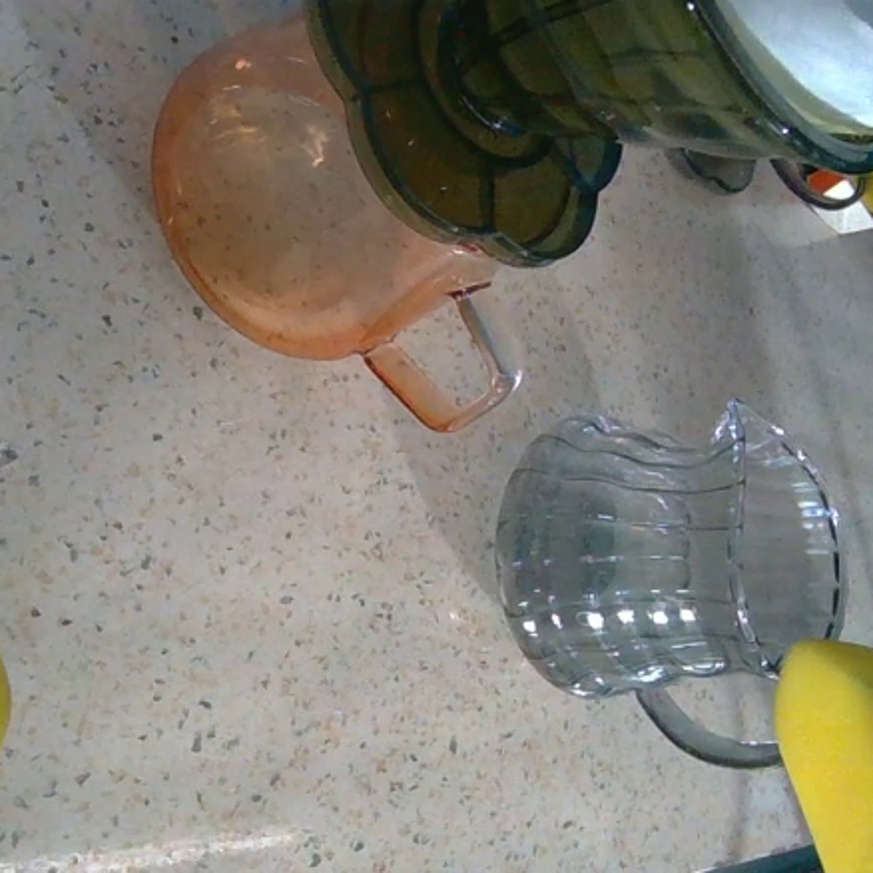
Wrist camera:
What's the move from fingertips to the white coffee filter seen at (x=826, y=18), per gripper axis? In inches, please. Return JSON. Use signs: + is right and down and forward.
Answer: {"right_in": 2.2, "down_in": -2.8, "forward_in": 1.8}
